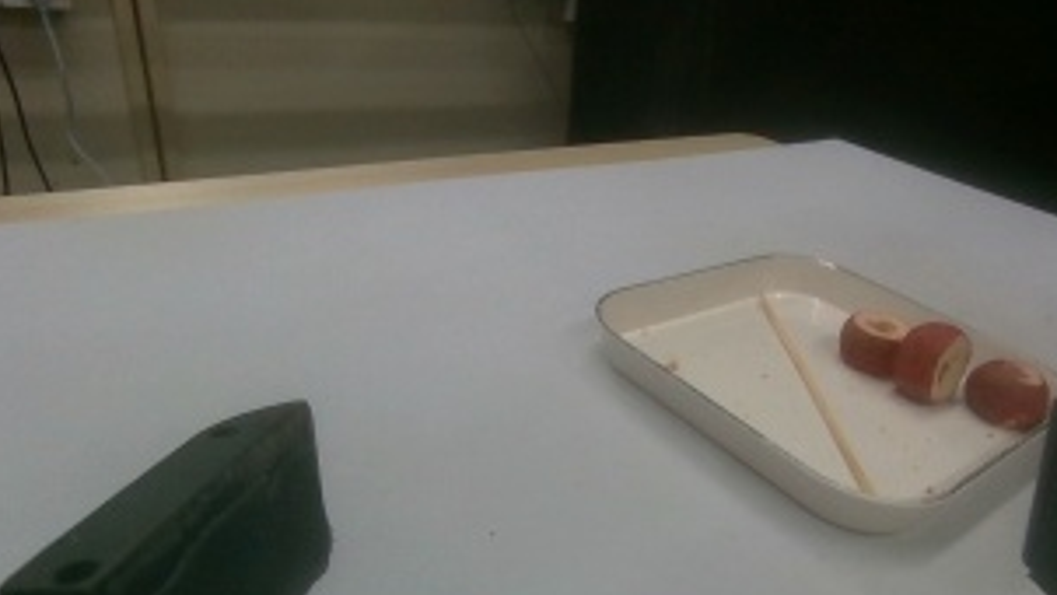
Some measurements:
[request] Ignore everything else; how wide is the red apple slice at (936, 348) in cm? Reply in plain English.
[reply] A gripper closing on the red apple slice at (936, 348) needs an opening of about 2.7 cm.
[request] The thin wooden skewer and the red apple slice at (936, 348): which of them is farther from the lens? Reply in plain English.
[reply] Of the thin wooden skewer and the red apple slice at (936, 348), the more remote from the camera is the thin wooden skewer.
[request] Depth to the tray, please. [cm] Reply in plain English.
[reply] The tray appears at a camera distance of 31.8 cm.
